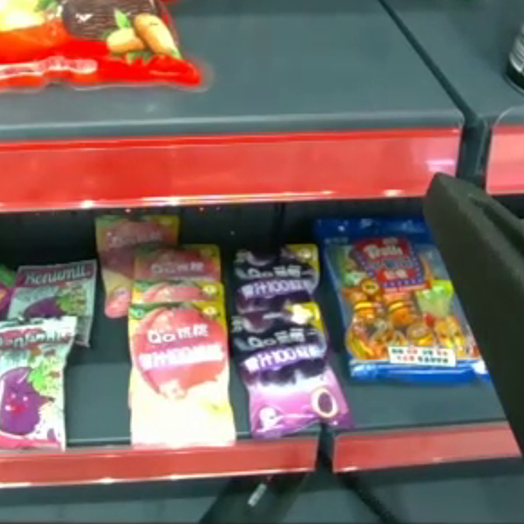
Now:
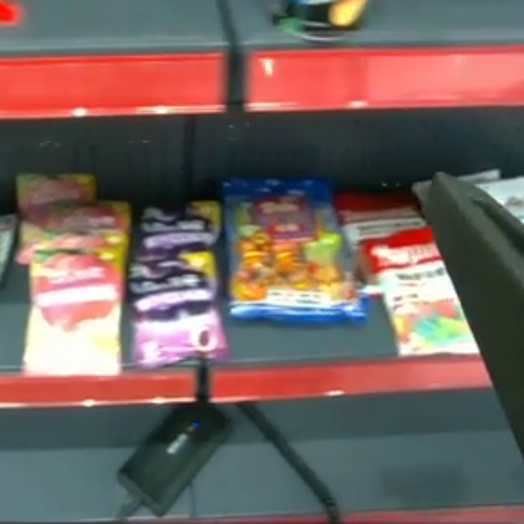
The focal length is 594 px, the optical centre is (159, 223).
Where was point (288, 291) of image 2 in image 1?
[409, 348]
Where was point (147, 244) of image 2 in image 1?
[244, 294]
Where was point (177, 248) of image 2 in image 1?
[279, 298]
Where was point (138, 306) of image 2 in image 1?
[246, 366]
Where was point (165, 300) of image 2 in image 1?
[275, 359]
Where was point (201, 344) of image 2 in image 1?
[322, 409]
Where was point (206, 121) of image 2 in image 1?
hidden
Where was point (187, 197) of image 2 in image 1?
[278, 239]
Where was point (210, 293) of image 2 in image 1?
[321, 350]
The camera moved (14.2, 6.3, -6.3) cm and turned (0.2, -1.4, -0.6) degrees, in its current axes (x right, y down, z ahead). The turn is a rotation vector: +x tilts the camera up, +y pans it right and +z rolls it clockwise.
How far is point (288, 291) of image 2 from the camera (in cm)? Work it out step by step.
In image 1: (409, 348)
Lens distortion: small
Without the rotation = (409, 348) rotated by (-0.2, 1.4, 0.6) degrees = (425, 354)
Disparity in x = 425 - 288 = 137 px
Pixels from centre = 425 - 159 = 266 px
Depth = (focal length * move right - pixels from centre * move ahead) / disparity = (594 * 14.2 - 266 * (-6.3)) / 137 = (8434.8 - (-1675.8)) / 137 = 10110.6 / 137 = 73.8 cm
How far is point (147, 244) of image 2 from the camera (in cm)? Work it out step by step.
In image 1: (244, 294)
Lens distortion: small
Without the rotation = (244, 294) rotated by (-0.2, 1.4, 0.6) degrees = (258, 297)
Disparity in x = 258 - 147 = 111 px
Pixels from centre = 258 - 159 = 99 px
Depth = (focal length * move right - pixels from centre * move ahead) / disparity = (594 * 14.2 - 99 * (-6.3)) / 111 = (8434.8 - (-623.7)) / 111 = 9058.5 / 111 = 81.6 cm
